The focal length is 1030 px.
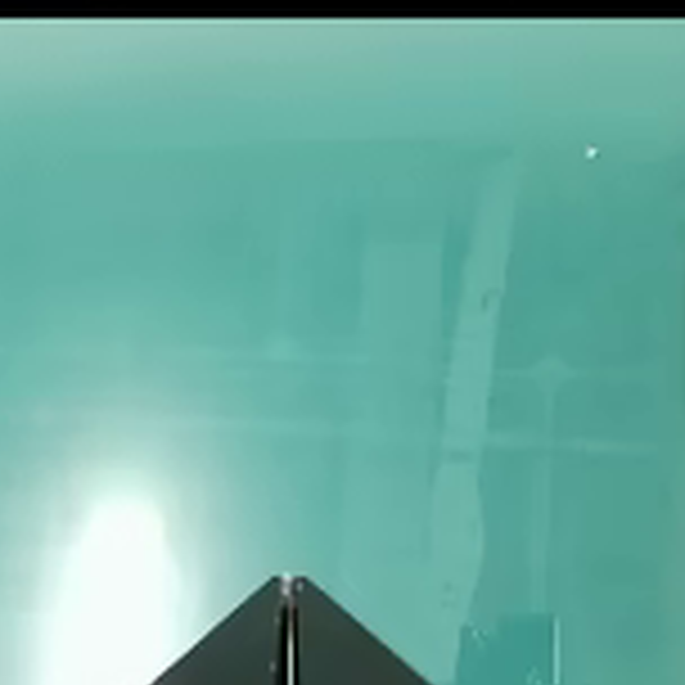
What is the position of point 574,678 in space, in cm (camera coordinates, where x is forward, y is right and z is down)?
(39.1, 8.8, 12.7)

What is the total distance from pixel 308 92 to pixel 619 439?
202 millimetres

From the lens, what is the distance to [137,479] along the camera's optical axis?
43.9 cm

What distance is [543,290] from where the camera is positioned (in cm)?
43.7

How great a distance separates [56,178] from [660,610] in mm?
320

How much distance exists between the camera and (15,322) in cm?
46.4

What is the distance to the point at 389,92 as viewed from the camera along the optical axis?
468 mm

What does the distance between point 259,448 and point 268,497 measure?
0.022 m

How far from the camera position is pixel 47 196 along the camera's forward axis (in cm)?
47.8

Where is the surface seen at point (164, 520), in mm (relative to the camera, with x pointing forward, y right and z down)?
(431, -76, 76)

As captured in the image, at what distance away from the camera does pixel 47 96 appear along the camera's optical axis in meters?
0.492

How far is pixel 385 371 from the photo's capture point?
435mm

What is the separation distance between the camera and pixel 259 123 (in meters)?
0.473

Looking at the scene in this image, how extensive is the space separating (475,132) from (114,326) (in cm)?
17.6

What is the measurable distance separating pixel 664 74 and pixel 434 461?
18.6 cm

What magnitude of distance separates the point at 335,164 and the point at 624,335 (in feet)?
0.465

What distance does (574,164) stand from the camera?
45.0cm

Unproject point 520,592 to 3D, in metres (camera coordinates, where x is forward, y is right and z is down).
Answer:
(0.404, 0.069, 0.097)
